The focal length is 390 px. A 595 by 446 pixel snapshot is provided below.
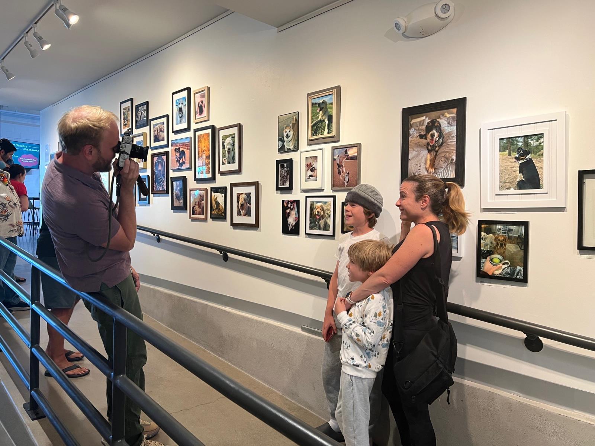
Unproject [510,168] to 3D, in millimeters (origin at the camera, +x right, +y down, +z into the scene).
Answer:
(1013, -259, 1874)

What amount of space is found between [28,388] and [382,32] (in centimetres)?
284

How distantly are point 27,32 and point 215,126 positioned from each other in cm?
212

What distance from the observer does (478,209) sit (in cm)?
198

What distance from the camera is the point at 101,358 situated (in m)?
1.41

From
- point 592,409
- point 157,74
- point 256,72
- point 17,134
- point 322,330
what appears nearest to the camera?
point 592,409

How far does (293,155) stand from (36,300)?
1828 millimetres

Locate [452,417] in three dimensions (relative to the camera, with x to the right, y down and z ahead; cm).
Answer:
(81, 102, 206)

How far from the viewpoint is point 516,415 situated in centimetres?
185

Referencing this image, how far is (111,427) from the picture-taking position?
1.33 m

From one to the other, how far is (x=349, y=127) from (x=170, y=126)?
7.92ft

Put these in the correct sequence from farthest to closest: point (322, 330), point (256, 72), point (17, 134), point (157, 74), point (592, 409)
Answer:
1. point (17, 134)
2. point (157, 74)
3. point (256, 72)
4. point (322, 330)
5. point (592, 409)

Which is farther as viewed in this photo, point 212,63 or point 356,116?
point 212,63

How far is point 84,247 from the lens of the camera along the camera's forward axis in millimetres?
1583

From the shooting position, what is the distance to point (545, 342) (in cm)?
180

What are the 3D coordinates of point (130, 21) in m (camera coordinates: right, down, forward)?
(-1.54, -1.86, 3.64)

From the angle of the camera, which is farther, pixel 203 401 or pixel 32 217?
pixel 32 217

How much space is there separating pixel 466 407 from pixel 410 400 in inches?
18.8

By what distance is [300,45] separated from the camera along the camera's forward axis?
113 inches

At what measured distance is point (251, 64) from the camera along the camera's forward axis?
3.27 meters

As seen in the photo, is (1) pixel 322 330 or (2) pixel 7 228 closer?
(1) pixel 322 330

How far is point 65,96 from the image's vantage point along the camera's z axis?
6.31 m

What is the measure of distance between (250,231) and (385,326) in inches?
68.2
